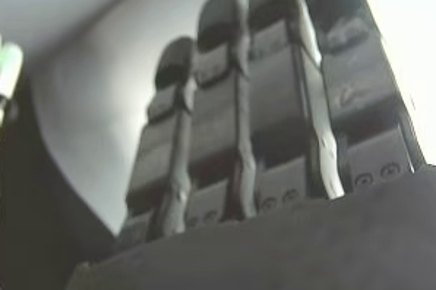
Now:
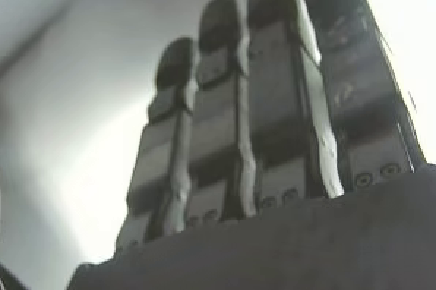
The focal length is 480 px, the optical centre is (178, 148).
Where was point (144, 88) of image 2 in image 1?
hidden
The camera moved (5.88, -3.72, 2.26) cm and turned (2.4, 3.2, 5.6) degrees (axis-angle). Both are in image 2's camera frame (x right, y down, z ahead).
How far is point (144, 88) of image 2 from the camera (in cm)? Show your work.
Same point in image 1: hidden, so can't triangulate
Depth ≈ 43.3 cm
